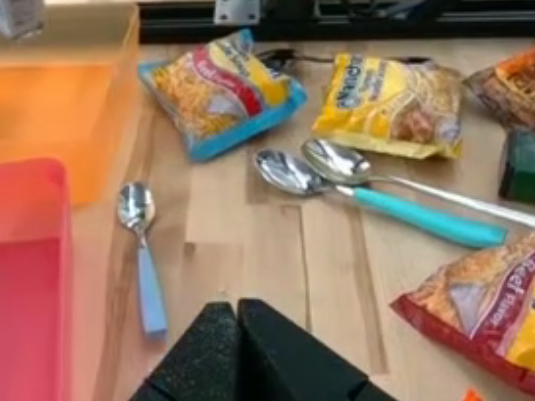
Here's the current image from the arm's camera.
Input: What's the grasp width for the yellow snack bag near (392, 98)?
(A) 10.6 cm (B) 45.7 cm (C) 22.0 cm
Output: A
Input: I'm trying to figure out if the orange bin or the light blue handle near (467, 231) is closer to the camera. Which?
(A) the orange bin (B) the light blue handle
Output: B
